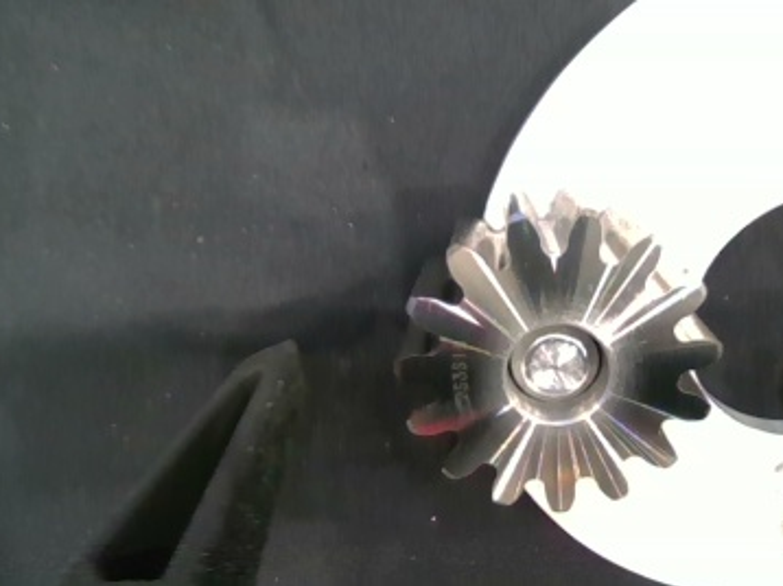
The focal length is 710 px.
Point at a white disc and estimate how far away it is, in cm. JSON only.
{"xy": [716, 112], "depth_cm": 12.4}
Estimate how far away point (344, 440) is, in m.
0.16
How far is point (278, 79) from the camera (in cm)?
12.9
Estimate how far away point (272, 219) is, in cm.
13.9
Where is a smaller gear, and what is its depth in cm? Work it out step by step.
Location: (556, 374)
Opposite edges: (484, 465), (639, 237)
Apparent size = sqrt((639 - 484)^2 + (465 - 237)^2) = 276 px
Physical size: about 4.4 cm
Depth = focal length * physical size / apparent size = 710 * 4.4 / 276 = 11.3 cm
